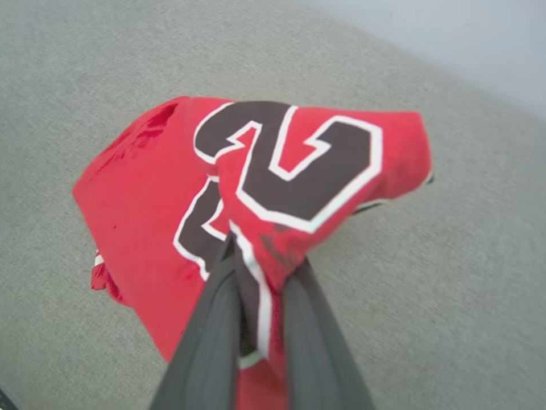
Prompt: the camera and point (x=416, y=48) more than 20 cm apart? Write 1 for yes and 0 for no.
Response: 1

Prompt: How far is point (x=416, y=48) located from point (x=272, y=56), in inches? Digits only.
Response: 11.9

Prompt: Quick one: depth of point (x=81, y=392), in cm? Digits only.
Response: 19.0

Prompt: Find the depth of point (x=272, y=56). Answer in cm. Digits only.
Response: 30.0

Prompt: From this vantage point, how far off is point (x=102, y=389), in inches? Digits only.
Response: 7.5

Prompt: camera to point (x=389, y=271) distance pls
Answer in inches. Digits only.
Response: 8.6

